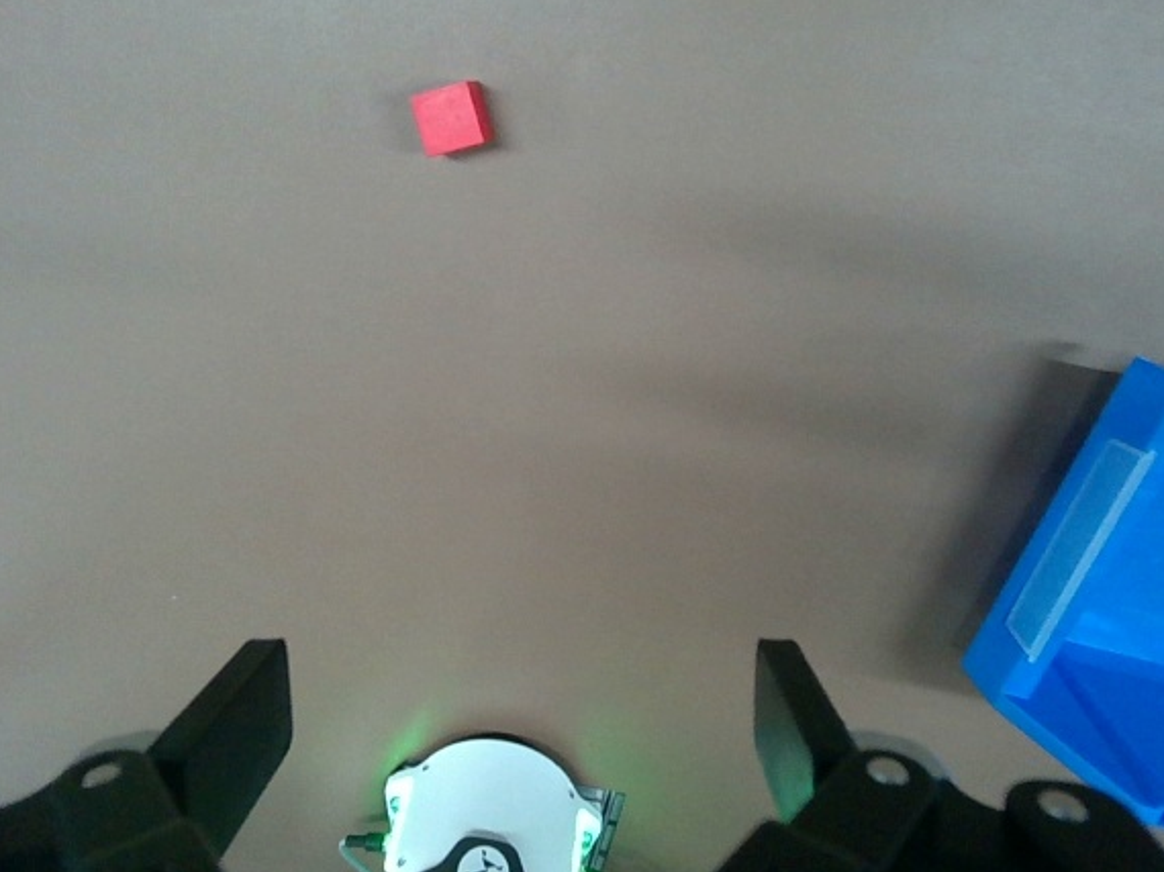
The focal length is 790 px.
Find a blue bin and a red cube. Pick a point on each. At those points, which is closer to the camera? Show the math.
Blue bin: at (1095, 648), depth ≈ 58.0 cm
Red cube: at (452, 113), depth ≈ 44.7 cm
Comparison: 44.7 < 58.0
Closer: red cube
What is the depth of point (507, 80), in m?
0.47
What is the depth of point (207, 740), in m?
0.12
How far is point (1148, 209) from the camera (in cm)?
46.4
